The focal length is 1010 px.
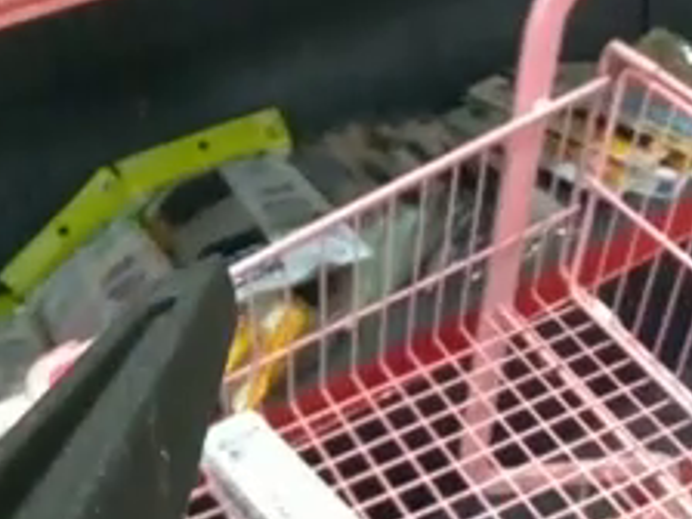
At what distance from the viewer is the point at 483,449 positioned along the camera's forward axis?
94.1cm

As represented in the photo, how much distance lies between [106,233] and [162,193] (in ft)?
0.201

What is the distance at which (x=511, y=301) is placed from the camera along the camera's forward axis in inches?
33.62

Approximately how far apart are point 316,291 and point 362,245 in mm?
61

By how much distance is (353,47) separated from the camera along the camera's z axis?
1031 mm

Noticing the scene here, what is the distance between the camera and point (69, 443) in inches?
4.01

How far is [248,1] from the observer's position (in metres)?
0.969

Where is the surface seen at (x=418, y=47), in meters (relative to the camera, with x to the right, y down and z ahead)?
(0.081, -0.218, 1.062)

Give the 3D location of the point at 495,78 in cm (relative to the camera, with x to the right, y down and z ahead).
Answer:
(16.5, -19.3, 108.4)

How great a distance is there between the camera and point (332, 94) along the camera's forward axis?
41.19 inches

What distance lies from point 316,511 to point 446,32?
597 mm

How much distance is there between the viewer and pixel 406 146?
990 mm

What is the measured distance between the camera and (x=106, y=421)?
0.343ft

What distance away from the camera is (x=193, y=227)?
89.0 centimetres

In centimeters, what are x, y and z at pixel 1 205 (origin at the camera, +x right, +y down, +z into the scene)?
(-29.4, -4.6, 97.3)
